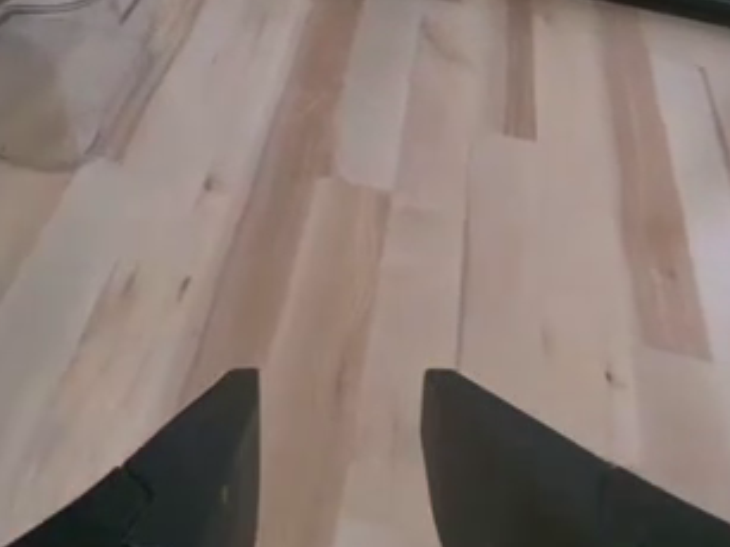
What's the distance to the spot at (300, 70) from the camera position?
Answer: 0.522 m
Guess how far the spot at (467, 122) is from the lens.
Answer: 0.521 m
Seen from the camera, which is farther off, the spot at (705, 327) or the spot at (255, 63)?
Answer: the spot at (255, 63)
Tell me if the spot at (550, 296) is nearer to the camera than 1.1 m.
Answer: yes
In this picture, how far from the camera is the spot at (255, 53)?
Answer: 0.525 m
